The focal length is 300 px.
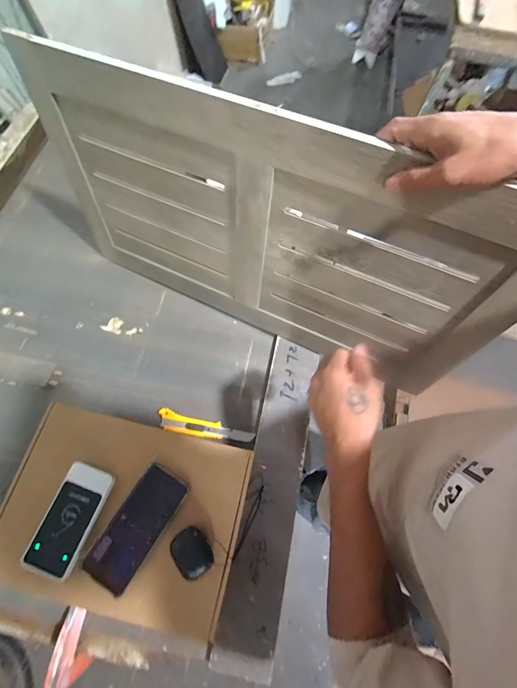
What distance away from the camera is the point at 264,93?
2287 millimetres

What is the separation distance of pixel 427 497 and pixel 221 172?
448 mm

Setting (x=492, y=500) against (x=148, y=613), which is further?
(x=148, y=613)

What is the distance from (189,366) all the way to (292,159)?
425 millimetres

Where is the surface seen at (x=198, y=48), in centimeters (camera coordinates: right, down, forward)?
(-37.8, -187.8, 193.3)

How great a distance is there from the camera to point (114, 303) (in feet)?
2.246

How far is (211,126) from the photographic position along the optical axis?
0.370m

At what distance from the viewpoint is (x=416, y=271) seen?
15.91 inches

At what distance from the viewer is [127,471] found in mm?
486

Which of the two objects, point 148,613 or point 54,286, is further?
point 54,286

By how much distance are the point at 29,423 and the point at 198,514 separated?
425 mm

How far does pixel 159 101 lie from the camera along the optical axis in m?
0.372

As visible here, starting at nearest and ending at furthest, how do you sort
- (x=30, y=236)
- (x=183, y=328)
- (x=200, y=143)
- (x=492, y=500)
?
1. (x=492, y=500)
2. (x=200, y=143)
3. (x=183, y=328)
4. (x=30, y=236)

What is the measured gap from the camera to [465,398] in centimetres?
120.0

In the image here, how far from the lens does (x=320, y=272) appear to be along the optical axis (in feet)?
1.562

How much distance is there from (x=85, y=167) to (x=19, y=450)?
1.776 feet

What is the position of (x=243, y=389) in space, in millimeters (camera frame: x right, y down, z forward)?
(-31, 94, 629)

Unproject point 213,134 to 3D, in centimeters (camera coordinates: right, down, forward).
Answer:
(-5.5, -25.9, 37.6)

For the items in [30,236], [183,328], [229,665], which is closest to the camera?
[229,665]

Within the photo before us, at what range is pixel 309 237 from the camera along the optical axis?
437mm

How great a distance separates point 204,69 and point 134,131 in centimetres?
218.4

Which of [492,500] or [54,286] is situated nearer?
[492,500]

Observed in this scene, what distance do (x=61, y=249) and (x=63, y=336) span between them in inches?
9.39
